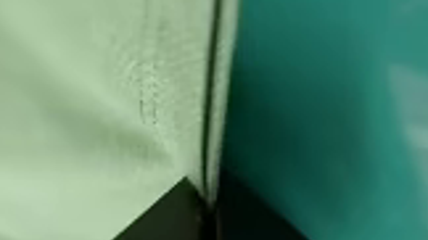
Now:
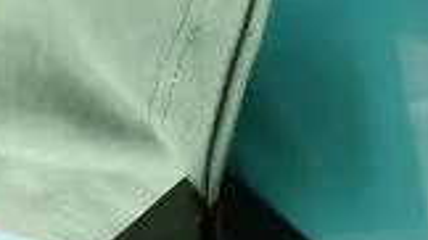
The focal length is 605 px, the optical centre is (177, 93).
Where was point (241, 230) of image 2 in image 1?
on the gripper
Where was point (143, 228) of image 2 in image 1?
on the gripper
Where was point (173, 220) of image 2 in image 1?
on the gripper
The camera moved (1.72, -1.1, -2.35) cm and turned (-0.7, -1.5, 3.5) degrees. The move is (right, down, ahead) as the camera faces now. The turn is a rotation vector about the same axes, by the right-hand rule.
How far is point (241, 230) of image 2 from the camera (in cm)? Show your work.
Match in image 1: it moves with the camera, so can't triangulate
Depth: about 12.3 cm
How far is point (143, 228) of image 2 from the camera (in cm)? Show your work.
Match in image 1: it moves with the camera, so can't triangulate
Depth: about 12.5 cm
